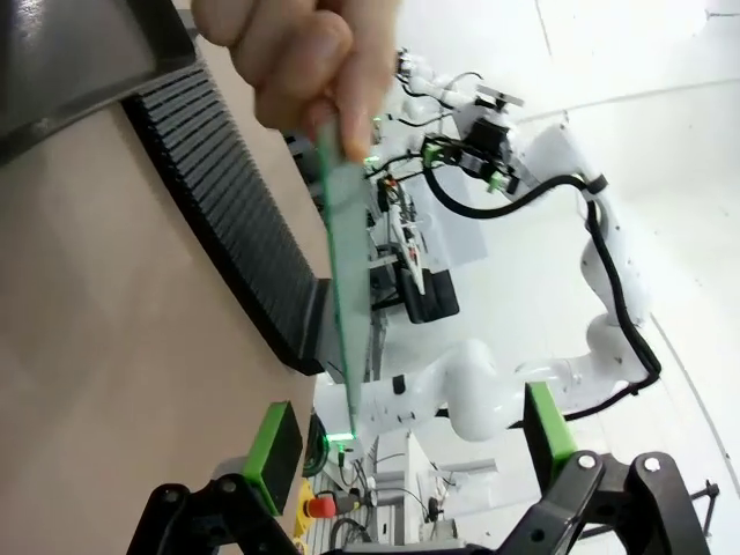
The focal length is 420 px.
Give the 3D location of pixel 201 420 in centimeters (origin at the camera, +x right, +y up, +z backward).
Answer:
(-15.7, -12.7, -35.5)

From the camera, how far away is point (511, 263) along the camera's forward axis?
4.297 meters

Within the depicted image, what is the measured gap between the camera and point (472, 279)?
433.8 centimetres

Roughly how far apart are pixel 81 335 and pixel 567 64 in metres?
4.497

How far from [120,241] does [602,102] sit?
15.541 feet

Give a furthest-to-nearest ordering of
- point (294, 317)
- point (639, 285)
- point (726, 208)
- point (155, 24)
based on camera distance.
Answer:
point (726, 208) > point (639, 285) > point (294, 317) > point (155, 24)

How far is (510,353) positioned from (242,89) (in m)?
3.357

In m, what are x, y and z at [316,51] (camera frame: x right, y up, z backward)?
(-0.020, 0.084, -0.135)

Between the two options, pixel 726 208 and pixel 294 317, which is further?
pixel 726 208

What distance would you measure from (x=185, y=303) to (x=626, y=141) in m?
5.015

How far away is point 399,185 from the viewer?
106.29 inches

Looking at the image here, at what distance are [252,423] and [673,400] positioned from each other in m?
3.340

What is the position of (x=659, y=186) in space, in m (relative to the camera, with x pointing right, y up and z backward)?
(3.624, 1.212, -4.290)

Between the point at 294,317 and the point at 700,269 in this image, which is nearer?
the point at 294,317

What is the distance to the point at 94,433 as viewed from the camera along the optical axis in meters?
0.235

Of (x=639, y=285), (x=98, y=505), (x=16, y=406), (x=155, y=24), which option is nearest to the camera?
(x=16, y=406)

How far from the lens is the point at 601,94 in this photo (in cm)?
366.1

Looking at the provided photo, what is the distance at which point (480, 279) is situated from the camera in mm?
4303

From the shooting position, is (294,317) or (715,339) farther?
(715,339)

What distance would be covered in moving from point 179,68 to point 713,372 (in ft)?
12.408

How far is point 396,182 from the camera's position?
2.661m

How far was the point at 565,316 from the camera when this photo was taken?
3.556m

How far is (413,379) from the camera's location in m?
0.839
